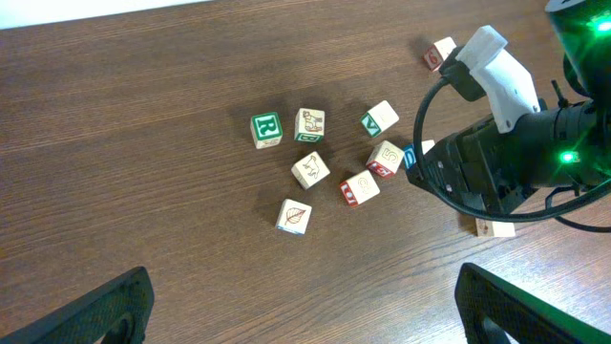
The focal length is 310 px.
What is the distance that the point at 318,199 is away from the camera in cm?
37.4

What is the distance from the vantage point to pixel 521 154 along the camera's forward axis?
223 millimetres

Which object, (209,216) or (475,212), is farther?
(209,216)

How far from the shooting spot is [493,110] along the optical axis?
231mm

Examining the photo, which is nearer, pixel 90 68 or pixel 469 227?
pixel 90 68

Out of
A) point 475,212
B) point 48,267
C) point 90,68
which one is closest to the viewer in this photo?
point 475,212

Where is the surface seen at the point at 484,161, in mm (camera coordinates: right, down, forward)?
(131, -9, 227)

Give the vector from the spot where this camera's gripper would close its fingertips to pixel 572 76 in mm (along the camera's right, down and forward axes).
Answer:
(152, -88, 79)

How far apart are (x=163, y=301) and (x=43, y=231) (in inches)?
5.51

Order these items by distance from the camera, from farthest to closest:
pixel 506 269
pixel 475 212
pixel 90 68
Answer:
pixel 506 269
pixel 90 68
pixel 475 212

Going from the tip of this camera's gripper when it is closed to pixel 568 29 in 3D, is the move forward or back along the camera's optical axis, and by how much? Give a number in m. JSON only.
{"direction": "forward", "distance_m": 0.060}

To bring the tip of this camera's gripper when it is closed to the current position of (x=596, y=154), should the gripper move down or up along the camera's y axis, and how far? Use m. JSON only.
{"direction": "up", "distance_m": 0.045}

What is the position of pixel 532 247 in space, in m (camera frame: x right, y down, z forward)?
(0.307, 0.102, 0.417)

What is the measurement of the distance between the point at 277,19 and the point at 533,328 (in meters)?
0.435

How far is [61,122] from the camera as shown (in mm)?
336

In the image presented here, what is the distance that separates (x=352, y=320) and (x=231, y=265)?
0.151m

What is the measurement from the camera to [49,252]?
308 millimetres

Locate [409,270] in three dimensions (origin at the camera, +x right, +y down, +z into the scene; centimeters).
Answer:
(12.5, 12.0, 37.7)

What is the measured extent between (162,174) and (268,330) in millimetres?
206

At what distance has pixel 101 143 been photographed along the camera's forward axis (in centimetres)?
33.9

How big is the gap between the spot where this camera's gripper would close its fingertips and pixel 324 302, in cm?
27.9

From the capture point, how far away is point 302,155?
382 mm

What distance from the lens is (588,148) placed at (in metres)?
0.187

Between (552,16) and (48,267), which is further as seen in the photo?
(48,267)

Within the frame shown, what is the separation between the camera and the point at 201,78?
378 millimetres

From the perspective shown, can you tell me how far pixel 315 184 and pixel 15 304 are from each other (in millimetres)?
320

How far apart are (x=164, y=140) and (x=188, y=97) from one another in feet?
0.195
